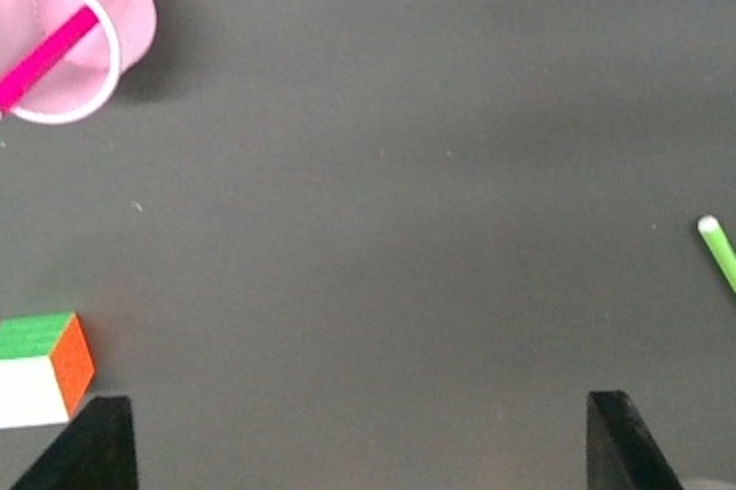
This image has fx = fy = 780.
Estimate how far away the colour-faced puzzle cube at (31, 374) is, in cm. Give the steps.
Actual size ≈ 8.2 cm
Edge pixels: (26, 318), (36, 424)
Size in the image = √((36 − 26)² + (424 − 318)²) = 106 px
Depth = focal length × actual size ÷ size in the image = 780 × 8.2 ÷ 106 = 60.3 cm
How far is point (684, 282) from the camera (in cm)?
63.7
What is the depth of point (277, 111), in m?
0.567
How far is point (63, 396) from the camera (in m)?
0.587
